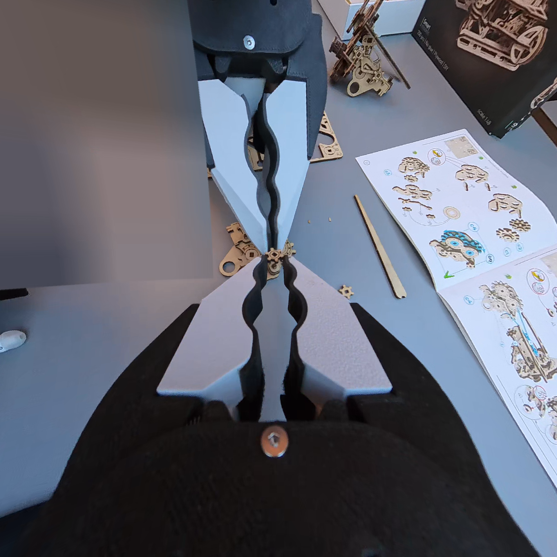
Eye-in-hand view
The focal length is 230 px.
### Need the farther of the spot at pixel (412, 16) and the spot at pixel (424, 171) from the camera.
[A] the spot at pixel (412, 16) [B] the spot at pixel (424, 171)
A

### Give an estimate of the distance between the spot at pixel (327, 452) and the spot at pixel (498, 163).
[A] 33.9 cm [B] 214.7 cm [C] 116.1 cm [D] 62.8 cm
A

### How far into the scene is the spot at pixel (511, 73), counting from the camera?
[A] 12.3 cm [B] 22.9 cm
B

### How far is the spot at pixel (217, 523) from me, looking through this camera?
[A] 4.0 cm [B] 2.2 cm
A

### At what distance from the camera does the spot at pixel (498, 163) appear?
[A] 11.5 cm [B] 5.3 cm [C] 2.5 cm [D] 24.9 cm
D

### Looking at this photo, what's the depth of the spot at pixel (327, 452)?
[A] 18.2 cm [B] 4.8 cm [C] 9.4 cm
B

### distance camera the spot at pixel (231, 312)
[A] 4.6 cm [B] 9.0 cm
B

